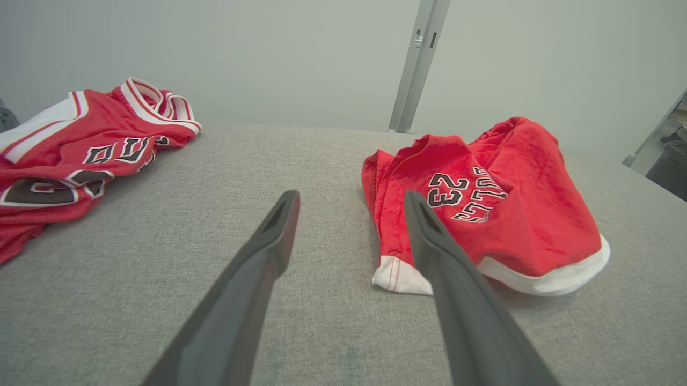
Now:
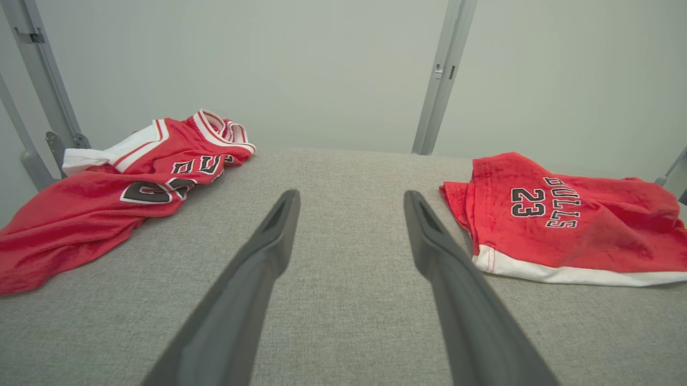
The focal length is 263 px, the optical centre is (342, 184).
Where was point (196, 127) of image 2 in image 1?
[124, 100]
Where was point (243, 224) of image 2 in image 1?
[174, 227]
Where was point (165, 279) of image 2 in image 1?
[62, 310]
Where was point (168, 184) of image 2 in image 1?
[71, 179]
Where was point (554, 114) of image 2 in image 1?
[535, 89]
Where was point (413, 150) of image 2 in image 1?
[390, 126]
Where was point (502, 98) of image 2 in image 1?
[484, 71]
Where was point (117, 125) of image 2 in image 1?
[49, 97]
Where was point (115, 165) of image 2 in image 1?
[4, 153]
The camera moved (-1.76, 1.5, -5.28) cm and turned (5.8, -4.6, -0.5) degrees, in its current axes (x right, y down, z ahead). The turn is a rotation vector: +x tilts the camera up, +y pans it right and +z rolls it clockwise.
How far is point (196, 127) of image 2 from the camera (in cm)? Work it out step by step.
Match in image 1: (124, 100)
Lens distortion: too large to triangulate
Depth by eye ≈ 39.8 cm
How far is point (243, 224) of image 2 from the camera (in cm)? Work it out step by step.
Match in image 1: (174, 227)
Lens distortion: small
With the camera's turn undone = (174, 227) rotated by (-5.8, 4.6, 0.5) degrees = (199, 251)
Shift in x = 199 − 243 = -44 px
Pixels from centre = 199 − 342 = -143 px
Depth = (focal length × move right − pixels from centre × move ahead) ÷ shift = (263 × (-1.76) − (-143) × (-5.28)) ÷ (-44) = (-462.88 − 755.04) ÷ (-44) = -1217.92 ÷ (-44) = 27.7 cm
